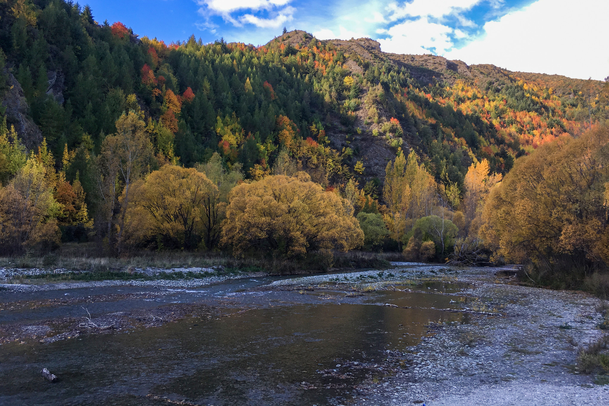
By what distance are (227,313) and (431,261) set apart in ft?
179

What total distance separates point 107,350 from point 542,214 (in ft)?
102

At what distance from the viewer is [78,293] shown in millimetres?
23000

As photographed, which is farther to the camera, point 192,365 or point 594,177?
point 594,177

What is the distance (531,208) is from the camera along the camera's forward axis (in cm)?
2944

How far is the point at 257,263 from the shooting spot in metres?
43.8

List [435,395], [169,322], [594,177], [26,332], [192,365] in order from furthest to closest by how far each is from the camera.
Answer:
[594,177]
[169,322]
[26,332]
[192,365]
[435,395]

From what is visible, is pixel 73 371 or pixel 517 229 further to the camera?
pixel 517 229

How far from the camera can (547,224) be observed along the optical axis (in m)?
28.9

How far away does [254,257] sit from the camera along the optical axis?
150ft

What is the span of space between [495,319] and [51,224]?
44.8 metres

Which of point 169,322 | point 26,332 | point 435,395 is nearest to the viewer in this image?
point 435,395

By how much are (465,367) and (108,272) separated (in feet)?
95.6

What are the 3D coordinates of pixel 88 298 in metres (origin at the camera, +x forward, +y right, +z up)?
(21.42, -12.87, -5.68)

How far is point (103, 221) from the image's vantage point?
4331 cm

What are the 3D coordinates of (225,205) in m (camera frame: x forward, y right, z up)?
(50.50, -11.12, -0.29)

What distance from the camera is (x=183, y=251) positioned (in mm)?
47812

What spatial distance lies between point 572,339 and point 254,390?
41.6ft

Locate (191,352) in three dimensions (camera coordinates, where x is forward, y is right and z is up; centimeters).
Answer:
(1199, -375, -499)

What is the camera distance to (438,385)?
9.38 metres

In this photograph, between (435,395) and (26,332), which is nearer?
(435,395)

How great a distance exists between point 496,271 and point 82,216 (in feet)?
208

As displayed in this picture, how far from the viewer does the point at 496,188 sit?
38.7 meters
